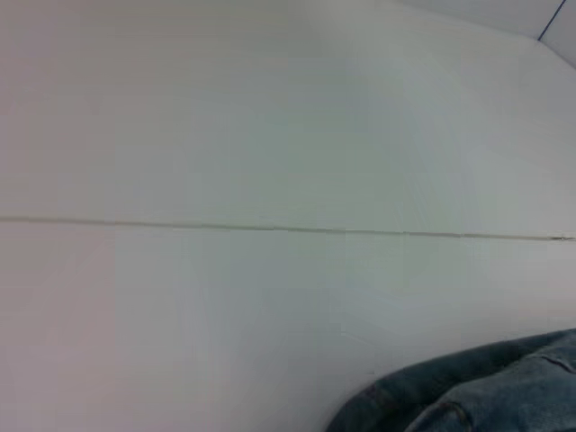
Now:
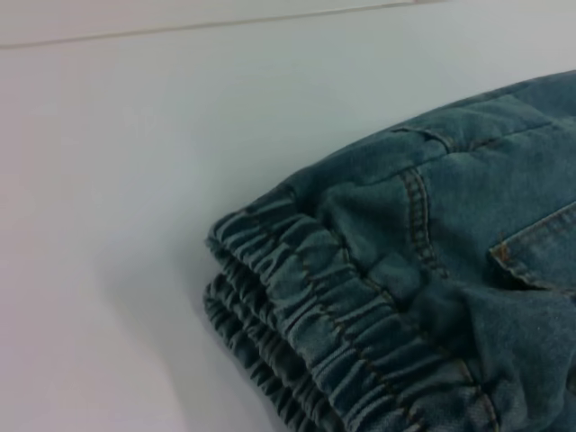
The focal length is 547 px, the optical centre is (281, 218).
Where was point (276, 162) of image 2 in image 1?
[334, 371]
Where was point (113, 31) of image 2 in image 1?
[211, 220]
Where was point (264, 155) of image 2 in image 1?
[324, 361]
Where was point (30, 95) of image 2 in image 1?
[133, 268]
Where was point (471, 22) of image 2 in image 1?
[515, 262]
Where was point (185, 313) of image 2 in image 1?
out of view
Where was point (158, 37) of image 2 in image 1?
[247, 231]
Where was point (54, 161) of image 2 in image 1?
[143, 335]
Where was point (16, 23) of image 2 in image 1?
[133, 199]
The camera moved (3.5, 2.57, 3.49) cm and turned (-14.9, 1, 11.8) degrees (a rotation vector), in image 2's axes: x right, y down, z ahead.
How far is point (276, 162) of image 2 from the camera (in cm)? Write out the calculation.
In image 1: (334, 371)
Lens distortion: small
Without the rotation = (334, 371) rotated by (14.9, -1, -11.8) degrees = (337, 213)
Disparity in x = 337 - 276 = 61 px
Pixels from centre = 337 - 281 = 56 px
Depth = (focal length * move right - pixels from centre * move ahead) / disparity = (547 * 3.5 - 56 * 3.49) / 61 = (1914.5 - 195.44) / 61 = 1719.06 / 61 = 28.2 cm
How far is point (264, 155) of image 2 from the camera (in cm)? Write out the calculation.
In image 1: (324, 361)
Lens distortion: small
Without the rotation = (324, 361) rotated by (14.9, -1, -11.8) degrees = (326, 206)
Disparity in x = 326 - 264 = 62 px
Pixels from centre = 326 - 281 = 45 px
Depth = (focal length * move right - pixels from centre * move ahead) / disparity = (547 * 3.5 - 45 * 3.49) / 62 = (1914.5 - 157.05) / 62 = 1757.45 / 62 = 28.3 cm
